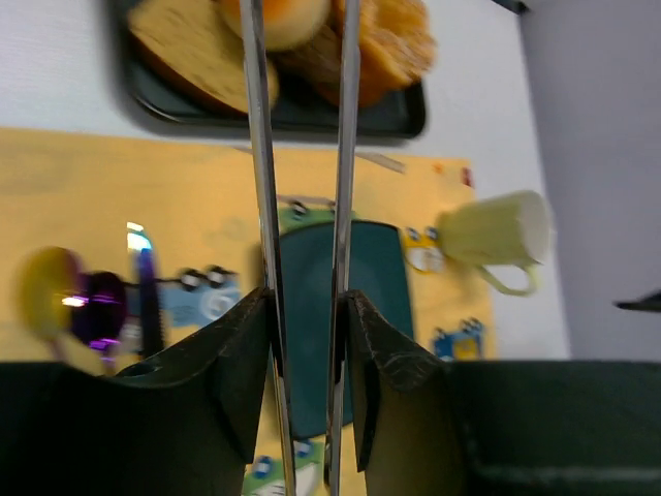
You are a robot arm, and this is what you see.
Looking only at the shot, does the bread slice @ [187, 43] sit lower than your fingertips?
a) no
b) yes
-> a
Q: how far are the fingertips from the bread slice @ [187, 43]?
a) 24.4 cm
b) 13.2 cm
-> a
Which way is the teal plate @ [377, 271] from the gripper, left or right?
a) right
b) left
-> a
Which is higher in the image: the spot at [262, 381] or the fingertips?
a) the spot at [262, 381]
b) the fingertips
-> b
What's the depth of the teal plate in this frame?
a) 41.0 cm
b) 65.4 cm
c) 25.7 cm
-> a
